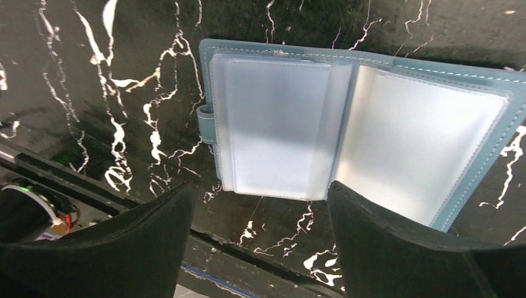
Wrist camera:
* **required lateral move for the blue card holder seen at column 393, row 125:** right
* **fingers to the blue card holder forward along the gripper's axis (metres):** 0.014
